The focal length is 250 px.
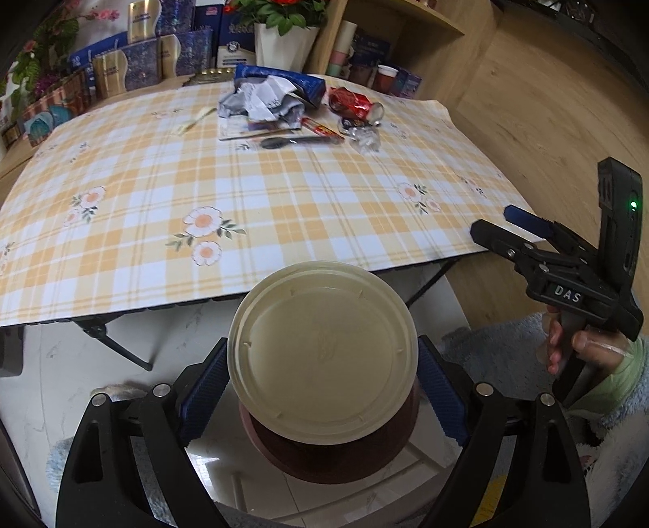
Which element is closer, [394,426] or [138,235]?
[138,235]

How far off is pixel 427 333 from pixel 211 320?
2.241ft

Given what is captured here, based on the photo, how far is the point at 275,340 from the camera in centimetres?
11.6

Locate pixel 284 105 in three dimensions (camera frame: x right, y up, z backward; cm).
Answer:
(-5.8, 24.8, -31.6)

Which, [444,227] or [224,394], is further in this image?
[224,394]

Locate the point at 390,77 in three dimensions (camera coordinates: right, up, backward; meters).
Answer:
(0.217, 0.612, -0.600)

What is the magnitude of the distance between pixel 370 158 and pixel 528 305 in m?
0.694

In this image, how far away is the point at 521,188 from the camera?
1.812 feet

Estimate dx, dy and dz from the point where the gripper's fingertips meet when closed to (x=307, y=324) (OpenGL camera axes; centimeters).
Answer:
(-0.7, 0.8, 1.0)

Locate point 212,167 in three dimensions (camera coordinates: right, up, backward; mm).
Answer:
(-133, 123, -262)

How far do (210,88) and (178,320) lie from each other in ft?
1.991

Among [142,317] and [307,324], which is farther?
[142,317]

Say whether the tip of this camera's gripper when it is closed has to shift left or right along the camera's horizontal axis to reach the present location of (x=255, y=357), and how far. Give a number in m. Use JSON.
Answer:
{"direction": "left", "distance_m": 0.032}

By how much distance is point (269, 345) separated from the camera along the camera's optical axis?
11.4 centimetres

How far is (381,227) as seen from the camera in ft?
0.884

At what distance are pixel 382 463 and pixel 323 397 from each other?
0.270 m

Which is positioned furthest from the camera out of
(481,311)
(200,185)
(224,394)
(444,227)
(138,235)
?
(481,311)

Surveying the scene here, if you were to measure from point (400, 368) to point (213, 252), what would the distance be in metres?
0.175

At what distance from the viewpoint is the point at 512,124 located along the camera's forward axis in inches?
20.21

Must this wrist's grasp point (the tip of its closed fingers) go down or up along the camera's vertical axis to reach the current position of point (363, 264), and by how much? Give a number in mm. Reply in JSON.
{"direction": "up", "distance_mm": 40}

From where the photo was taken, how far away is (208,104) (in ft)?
1.177

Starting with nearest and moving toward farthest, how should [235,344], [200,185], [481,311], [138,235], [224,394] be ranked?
[235,344] → [138,235] → [200,185] → [224,394] → [481,311]

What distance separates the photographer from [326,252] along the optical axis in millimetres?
233

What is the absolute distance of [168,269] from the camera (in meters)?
0.184

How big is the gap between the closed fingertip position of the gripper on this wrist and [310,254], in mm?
109

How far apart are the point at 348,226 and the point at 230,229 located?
0.120 metres

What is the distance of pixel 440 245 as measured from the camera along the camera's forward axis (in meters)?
0.281
